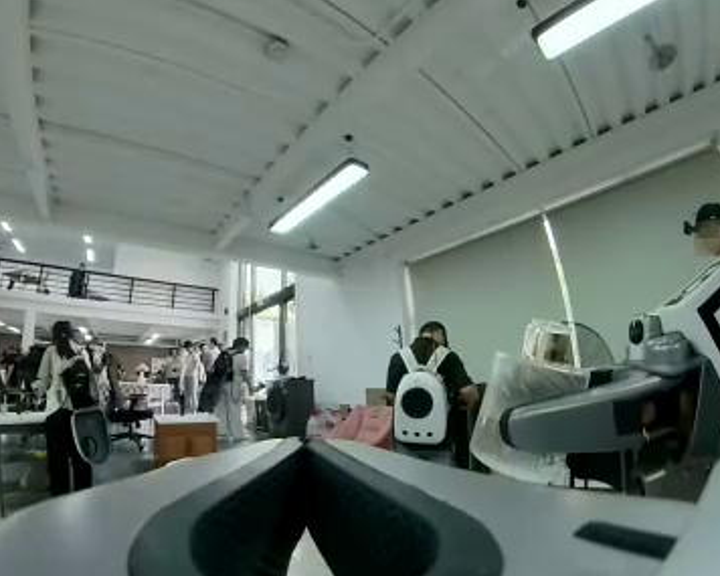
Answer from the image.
Q: How much depth separates pixel (397, 186) from pixel (172, 265)?
A: 283 cm
Q: How much depth separates pixel (476, 116) from pixel (344, 209)?
A: 122 cm
Q: How much depth separates pixel (134, 93) from pixel (417, 178)?
A: 148 cm
Q: Tell me the distance from the camera to pixel (458, 255).
A: 369 cm
Q: Compute the norm of the vector from pixel (134, 93) to pixel (397, 186).
A: 240 cm
